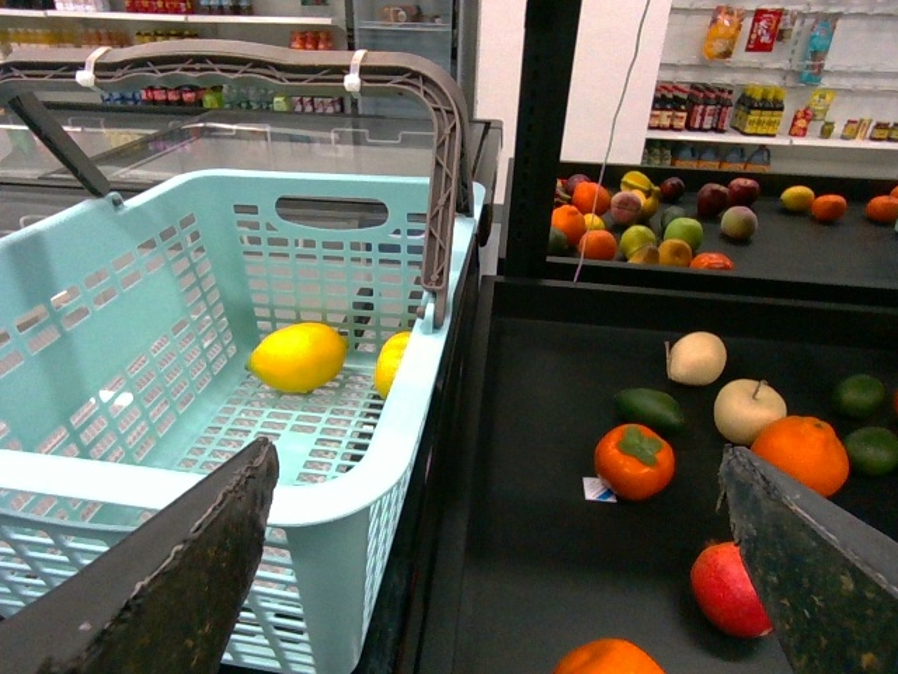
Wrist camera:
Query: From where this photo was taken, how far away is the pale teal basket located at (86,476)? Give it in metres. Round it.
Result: Estimated at 0.19 m.
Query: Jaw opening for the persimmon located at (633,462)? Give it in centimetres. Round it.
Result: Approximately 8 cm.
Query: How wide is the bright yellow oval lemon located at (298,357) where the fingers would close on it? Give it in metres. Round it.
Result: It measures about 0.07 m.
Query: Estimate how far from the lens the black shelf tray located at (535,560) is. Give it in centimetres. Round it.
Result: Estimated at 57 cm.
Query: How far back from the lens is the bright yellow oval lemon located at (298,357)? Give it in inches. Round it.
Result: The bright yellow oval lemon located at (298,357) sits about 20 in away.
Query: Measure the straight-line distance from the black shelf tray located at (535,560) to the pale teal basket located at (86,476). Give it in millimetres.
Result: roughly 468 mm
